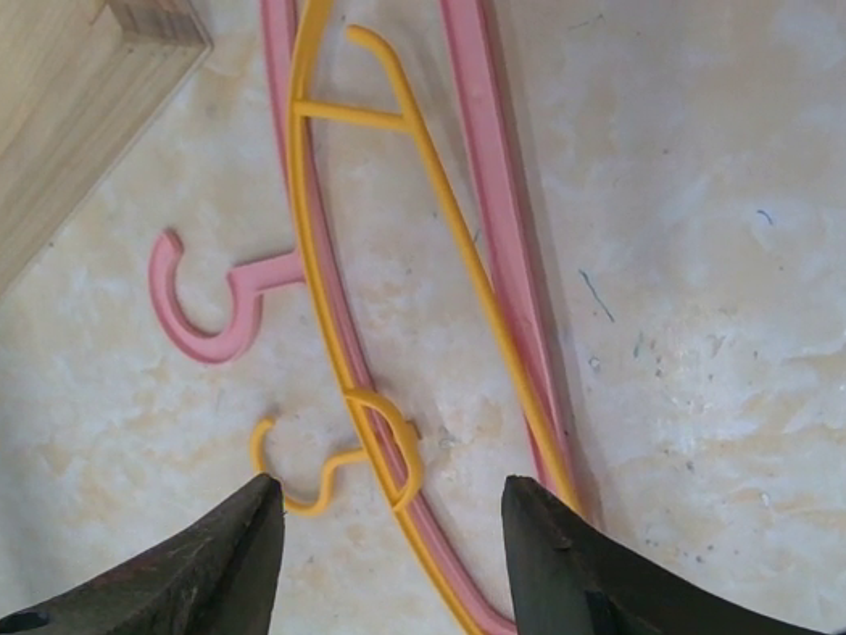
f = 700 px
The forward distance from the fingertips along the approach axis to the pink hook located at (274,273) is 191 millimetres.
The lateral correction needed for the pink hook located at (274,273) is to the left.
